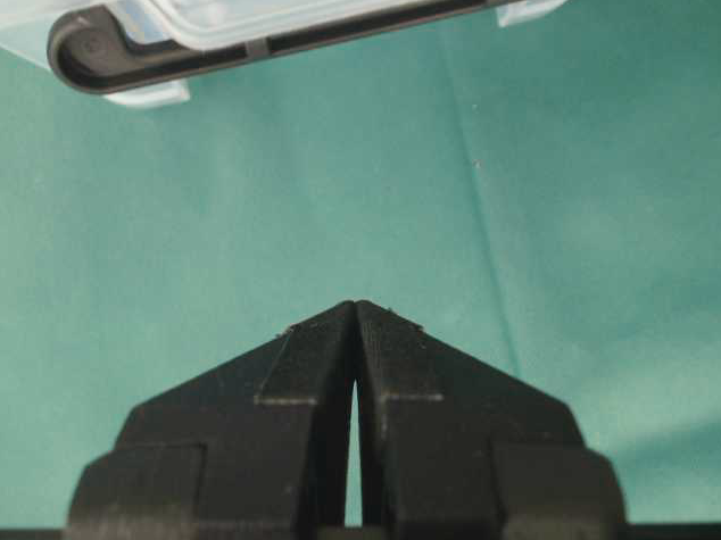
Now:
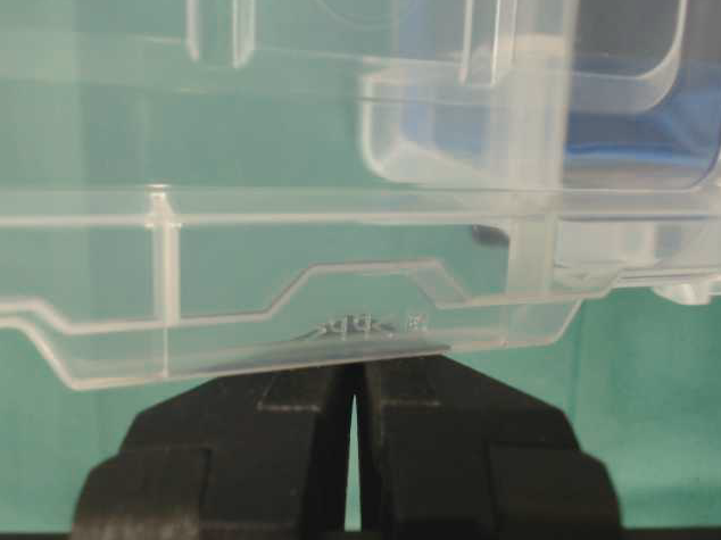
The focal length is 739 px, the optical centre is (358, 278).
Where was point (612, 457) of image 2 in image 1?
[564, 338]
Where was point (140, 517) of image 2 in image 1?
on the gripper
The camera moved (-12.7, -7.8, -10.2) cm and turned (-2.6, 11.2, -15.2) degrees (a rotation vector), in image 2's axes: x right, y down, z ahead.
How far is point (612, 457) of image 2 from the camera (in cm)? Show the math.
Same point in image 1: (564, 338)
Lens distortion: small
Corrected for the turn = (564, 338) rotated by (2.6, -11.2, 15.2) degrees = (398, 335)
Disparity in x = 398 - 612 = -214 px
Pixels from centre = 398 - 358 = 40 px
Depth = (focal length × move right - pixels from centre × move ahead) / disparity = (739 × (-12.7) - 40 × (-10.2)) / (-214) = (-9385.3 - (-408)) / (-214) = -8977.3 / (-214) = 41.9 cm
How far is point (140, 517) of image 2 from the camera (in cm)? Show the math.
Same point in image 1: it moves with the camera, so can't triangulate
Depth by eye ≈ 6.9 cm
